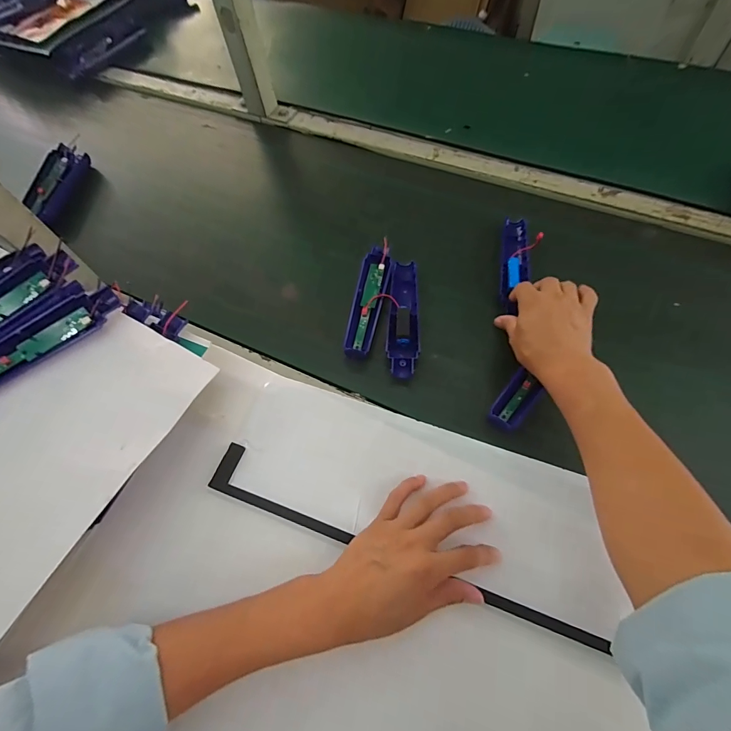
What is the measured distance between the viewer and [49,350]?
0.376 metres

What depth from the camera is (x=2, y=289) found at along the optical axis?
15.90 inches

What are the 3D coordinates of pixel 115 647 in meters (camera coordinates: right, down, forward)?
(-0.173, 0.195, 0.266)

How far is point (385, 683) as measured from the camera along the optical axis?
35.0 centimetres

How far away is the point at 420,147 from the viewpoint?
632 millimetres

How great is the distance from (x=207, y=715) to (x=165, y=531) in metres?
0.155

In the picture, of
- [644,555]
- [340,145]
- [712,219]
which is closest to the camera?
[644,555]

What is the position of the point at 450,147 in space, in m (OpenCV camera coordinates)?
(0.140, -0.359, 0.632)

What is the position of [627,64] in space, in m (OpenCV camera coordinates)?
(0.505, -0.580, 0.739)

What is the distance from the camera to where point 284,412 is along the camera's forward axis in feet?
1.439

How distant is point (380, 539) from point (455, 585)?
0.073m

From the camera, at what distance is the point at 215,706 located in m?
0.325

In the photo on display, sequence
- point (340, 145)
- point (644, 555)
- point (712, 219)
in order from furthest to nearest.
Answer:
point (340, 145), point (712, 219), point (644, 555)

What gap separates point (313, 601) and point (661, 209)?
2.164 feet

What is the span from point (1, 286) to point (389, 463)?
0.452m

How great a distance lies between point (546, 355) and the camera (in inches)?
14.09

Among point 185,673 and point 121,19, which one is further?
point 121,19

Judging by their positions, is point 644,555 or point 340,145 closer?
point 644,555

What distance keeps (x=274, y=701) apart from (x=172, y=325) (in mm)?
370

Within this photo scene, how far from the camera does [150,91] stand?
2.554 ft

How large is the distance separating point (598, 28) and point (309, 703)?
7.222 feet

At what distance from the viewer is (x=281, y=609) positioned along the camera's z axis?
300 millimetres

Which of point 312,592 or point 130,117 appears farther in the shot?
point 130,117
